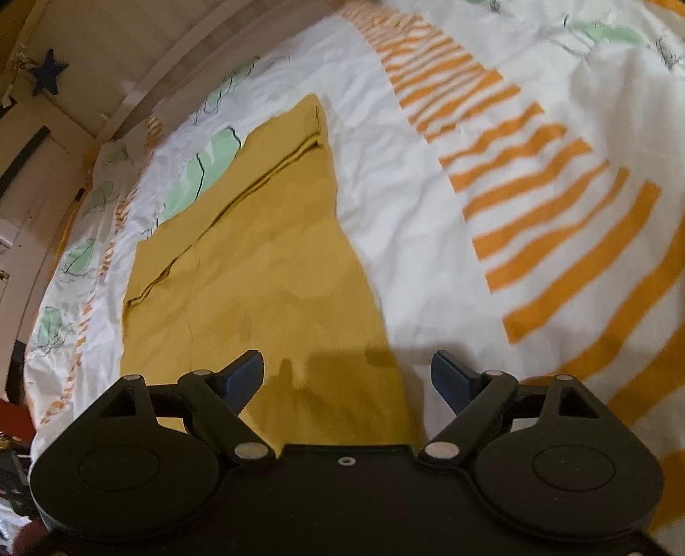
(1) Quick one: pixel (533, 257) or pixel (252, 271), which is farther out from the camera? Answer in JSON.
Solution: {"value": "pixel (252, 271)"}
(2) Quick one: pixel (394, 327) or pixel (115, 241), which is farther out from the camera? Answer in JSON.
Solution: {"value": "pixel (115, 241)"}
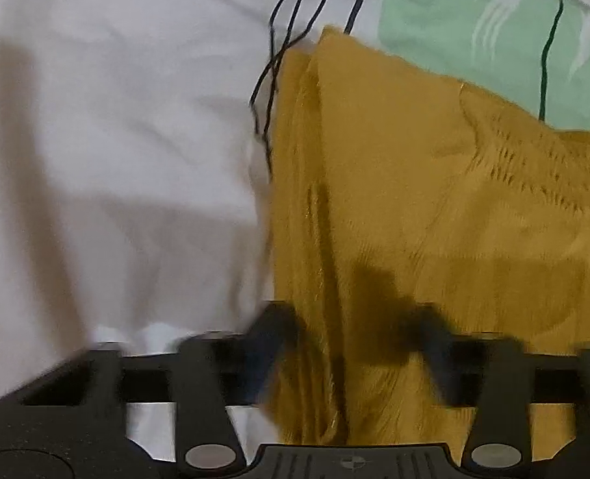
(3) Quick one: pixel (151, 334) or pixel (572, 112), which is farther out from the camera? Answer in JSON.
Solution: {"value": "pixel (572, 112)"}
